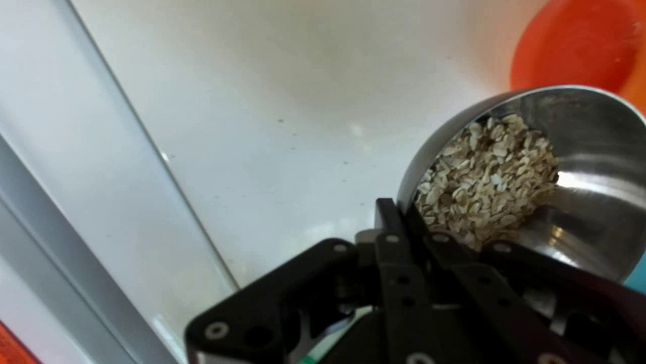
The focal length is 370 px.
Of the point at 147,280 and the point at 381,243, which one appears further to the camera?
the point at 147,280

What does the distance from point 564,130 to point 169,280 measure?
0.30 m

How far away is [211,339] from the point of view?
83mm

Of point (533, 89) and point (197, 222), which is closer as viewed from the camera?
point (533, 89)

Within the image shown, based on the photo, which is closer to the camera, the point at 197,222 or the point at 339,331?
the point at 339,331

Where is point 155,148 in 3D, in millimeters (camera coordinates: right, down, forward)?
(-123, -25, 266)

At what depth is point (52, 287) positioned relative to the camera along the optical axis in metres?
0.33

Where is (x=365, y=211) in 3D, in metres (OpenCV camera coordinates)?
(0.031, 0.022, 0.296)

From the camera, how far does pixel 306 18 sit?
0.24m

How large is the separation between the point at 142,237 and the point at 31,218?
11.9 cm

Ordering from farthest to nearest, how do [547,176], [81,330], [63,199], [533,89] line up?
[81,330] → [63,199] → [547,176] → [533,89]

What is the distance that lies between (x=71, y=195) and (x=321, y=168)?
18.6 centimetres

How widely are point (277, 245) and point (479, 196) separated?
0.554ft

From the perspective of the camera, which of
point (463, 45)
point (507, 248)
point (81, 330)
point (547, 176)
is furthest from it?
point (81, 330)

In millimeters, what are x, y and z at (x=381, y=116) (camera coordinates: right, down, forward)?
(40, -48, 266)

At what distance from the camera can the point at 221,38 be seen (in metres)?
0.24

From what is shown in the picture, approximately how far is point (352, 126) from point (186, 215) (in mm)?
145

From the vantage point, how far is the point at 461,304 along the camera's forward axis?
97 millimetres

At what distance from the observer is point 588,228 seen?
0.603 feet

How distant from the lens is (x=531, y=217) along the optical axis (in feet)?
0.65

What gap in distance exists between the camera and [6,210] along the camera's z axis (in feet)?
1.02

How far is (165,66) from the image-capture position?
0.799 feet

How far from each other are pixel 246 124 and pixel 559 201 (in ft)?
0.65
